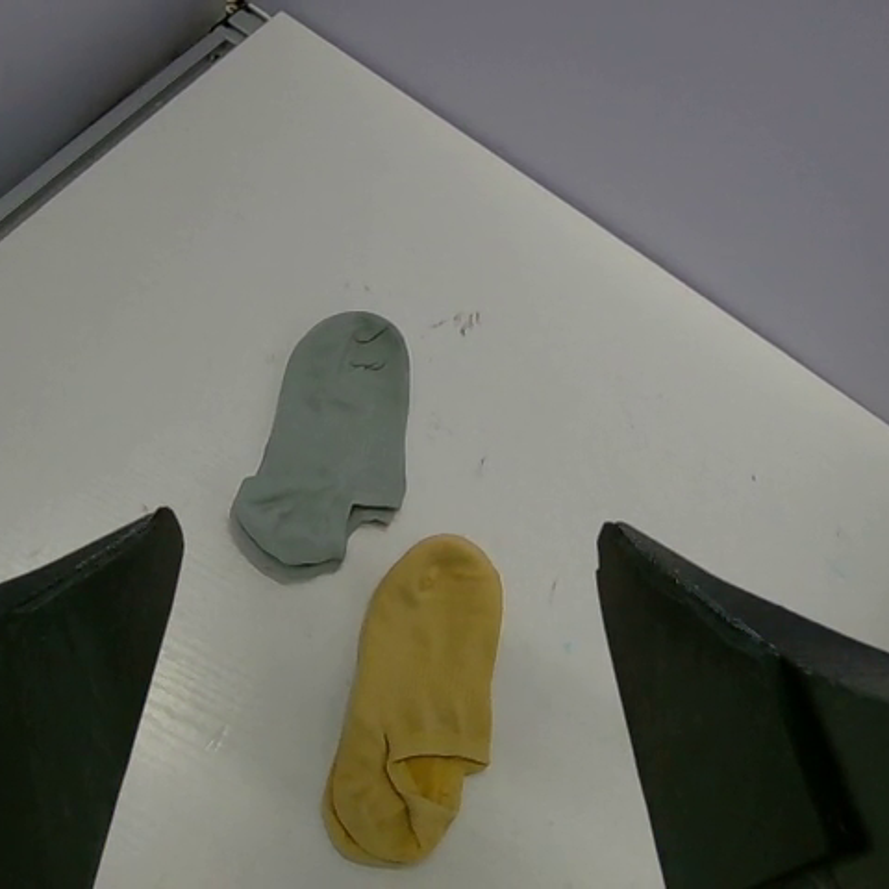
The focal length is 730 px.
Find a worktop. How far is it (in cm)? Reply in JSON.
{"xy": [660, 371], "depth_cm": 54.4}
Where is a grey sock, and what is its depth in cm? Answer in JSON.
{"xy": [328, 438], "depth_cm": 40.7}
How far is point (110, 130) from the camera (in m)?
0.46
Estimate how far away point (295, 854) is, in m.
0.32
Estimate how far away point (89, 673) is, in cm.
10.9
